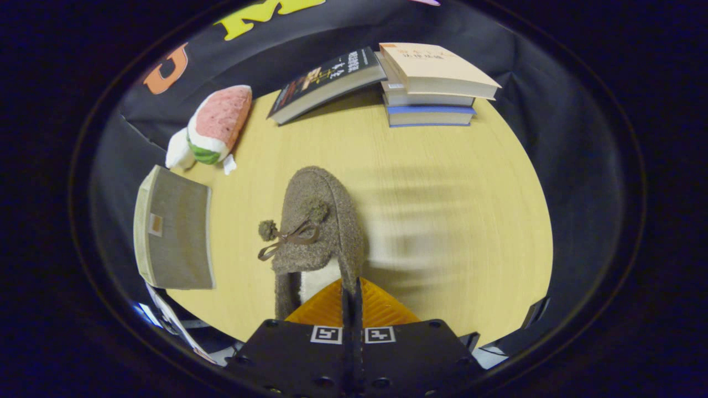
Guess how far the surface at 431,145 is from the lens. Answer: The depth is 26.5cm.
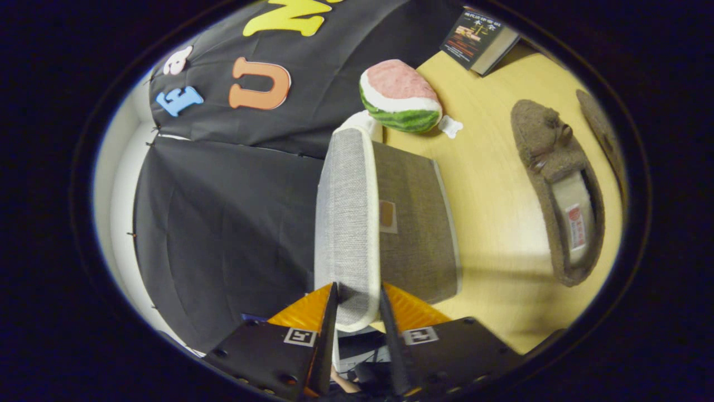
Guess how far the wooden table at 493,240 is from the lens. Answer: The depth is 20.7cm.
